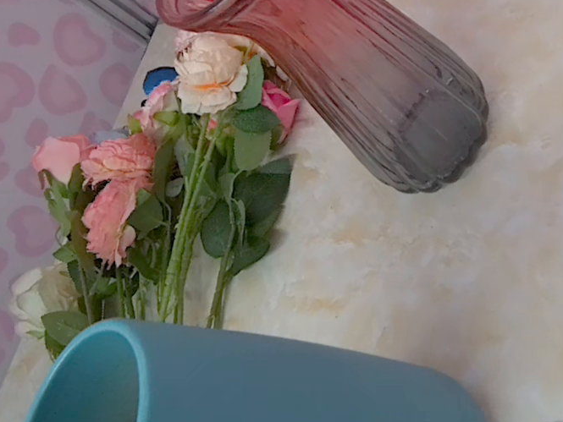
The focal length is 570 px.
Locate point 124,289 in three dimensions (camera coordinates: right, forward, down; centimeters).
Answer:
(-13.5, 59.4, 6.4)

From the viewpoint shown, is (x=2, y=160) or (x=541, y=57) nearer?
(x=541, y=57)

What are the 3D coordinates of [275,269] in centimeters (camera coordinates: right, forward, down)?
(0.1, 50.5, 4.4)

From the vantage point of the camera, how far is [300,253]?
49.0 cm

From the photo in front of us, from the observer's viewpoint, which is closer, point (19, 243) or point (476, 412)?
point (476, 412)

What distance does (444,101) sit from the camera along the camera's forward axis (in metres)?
0.353

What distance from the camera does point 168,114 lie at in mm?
613

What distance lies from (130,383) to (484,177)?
0.826 feet

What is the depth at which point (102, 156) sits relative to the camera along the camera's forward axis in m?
0.587

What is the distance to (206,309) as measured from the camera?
55.1 centimetres

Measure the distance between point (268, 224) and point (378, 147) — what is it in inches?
6.80

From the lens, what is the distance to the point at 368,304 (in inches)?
16.53

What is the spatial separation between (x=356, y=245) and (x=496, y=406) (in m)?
0.160

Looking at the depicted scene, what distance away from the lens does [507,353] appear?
0.330m

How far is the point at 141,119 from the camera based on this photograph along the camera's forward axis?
2.046 ft

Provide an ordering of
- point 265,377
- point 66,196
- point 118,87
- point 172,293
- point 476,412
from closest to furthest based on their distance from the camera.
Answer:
1. point 265,377
2. point 476,412
3. point 172,293
4. point 66,196
5. point 118,87

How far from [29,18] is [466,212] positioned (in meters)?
0.697

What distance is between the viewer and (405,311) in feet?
1.294

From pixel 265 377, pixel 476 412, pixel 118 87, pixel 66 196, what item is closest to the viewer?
pixel 265 377

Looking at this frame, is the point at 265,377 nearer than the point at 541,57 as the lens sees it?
Yes

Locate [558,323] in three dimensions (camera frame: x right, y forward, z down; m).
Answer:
(0.161, 0.313, 0.063)

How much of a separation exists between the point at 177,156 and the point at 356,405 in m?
0.403

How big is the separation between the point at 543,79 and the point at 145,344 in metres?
0.308
